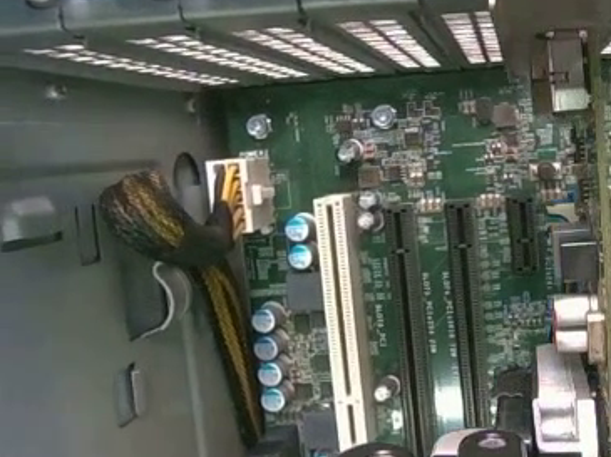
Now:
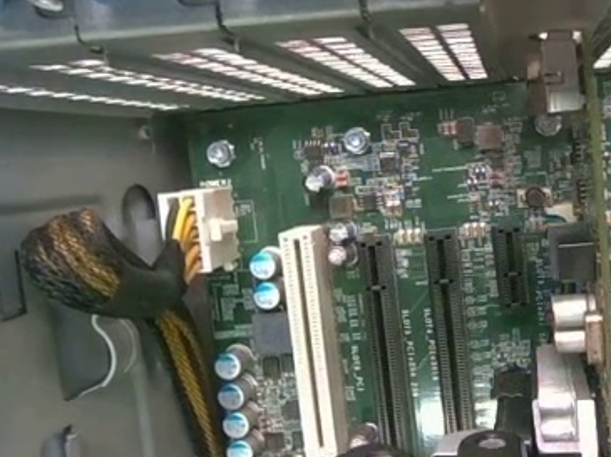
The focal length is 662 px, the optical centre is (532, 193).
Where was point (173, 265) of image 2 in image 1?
[223, 223]
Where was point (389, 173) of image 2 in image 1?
[412, 147]
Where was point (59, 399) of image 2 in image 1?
[125, 338]
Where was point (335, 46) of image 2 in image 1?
[385, 27]
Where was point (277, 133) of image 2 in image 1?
[311, 108]
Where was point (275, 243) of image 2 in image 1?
[309, 209]
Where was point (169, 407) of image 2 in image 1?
[211, 356]
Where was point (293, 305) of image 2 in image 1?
[326, 265]
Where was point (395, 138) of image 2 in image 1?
[419, 115]
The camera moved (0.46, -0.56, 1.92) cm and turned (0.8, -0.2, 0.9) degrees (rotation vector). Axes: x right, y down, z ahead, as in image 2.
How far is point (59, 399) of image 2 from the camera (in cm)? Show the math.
Same point in image 1: (125, 338)
Lens distortion: too large to triangulate
Estimated depth: about 14.7 cm
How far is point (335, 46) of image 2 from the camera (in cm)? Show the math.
Same point in image 1: (385, 27)
Lens distortion: small
Corrected for the turn = (385, 27) rotated by (-0.8, 0.2, -0.9) degrees = (385, 39)
Parallax in x = 385 - 335 = 50 px
Pixels from centre = 385 - 532 = -147 px
Depth = (focal length * move right - pixels from centre * move ahead) / parallax = (662 * 0.46 - (-147) * 1.92) / 50 = (304.52 - (-282.24)) / 50 = 586.76 / 50 = 11.7 cm
